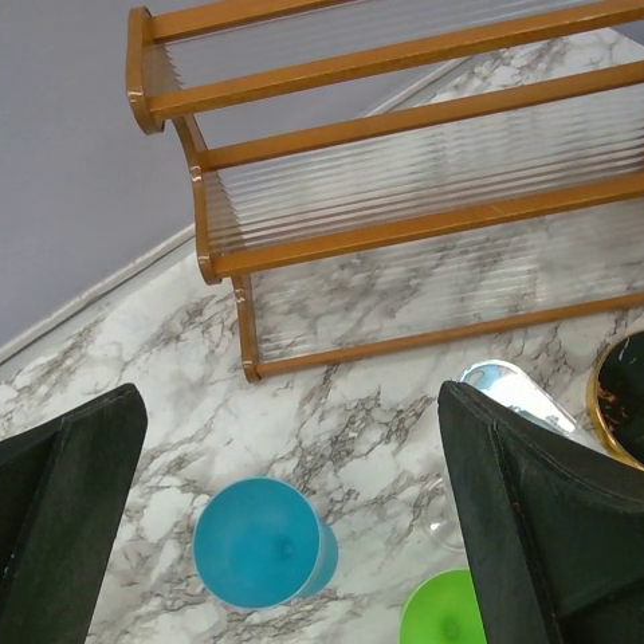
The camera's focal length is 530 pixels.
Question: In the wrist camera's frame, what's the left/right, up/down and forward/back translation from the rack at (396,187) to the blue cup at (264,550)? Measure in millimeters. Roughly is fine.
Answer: 138 to the left, 342 down, 260 back

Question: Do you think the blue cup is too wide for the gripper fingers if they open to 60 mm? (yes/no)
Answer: yes

